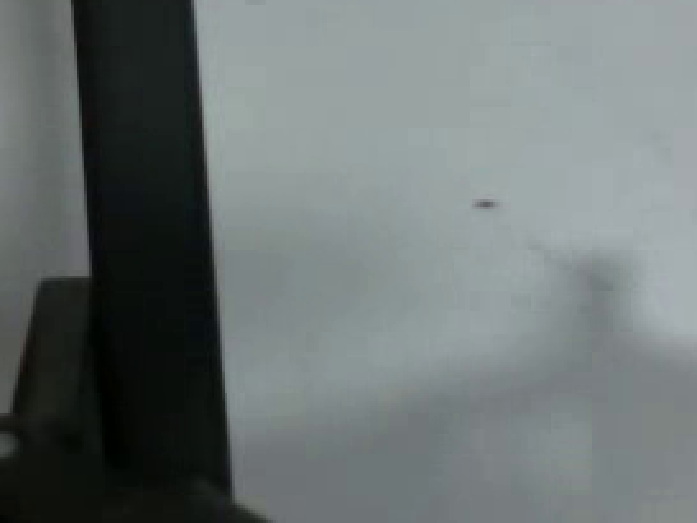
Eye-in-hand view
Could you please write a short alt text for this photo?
A dark upright bar stands in front of a blurry, pale grey surface with soft shadows.

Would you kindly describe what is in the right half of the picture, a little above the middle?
It is a tiny dark speck or mark on the pale surface, though what made it is unclear.

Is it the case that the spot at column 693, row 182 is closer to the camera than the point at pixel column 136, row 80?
no

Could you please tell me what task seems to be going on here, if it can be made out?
Unclear; no task can be made out

